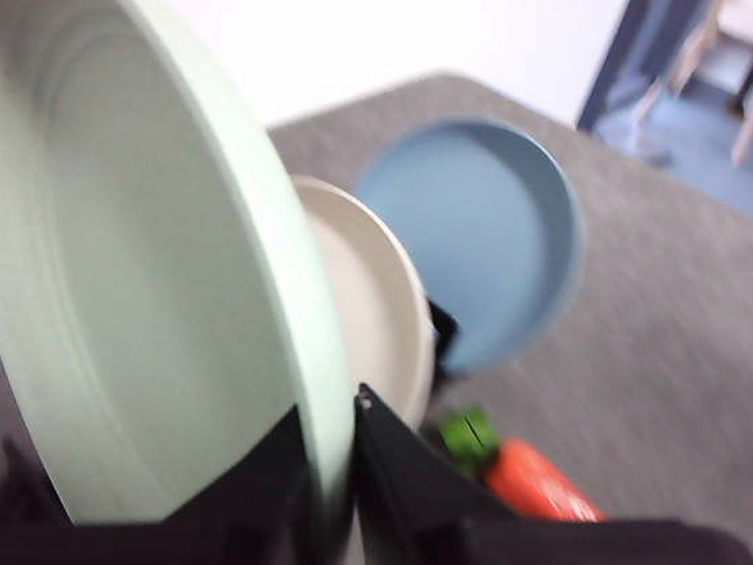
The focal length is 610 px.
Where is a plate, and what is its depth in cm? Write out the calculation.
Location: (475, 199)
Endpoints: (429, 125), (537, 334)
Apparent size = sqrt((537 - 429)**2 + (334 - 125)**2) = 235 px
Physical size ~ 18.5 cm
Depth = focal length * physical size / apparent size = 610 * 18.5 / 235 = 48.0 cm
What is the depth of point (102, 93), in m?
0.174
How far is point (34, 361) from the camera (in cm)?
24.1
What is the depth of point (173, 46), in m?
0.098
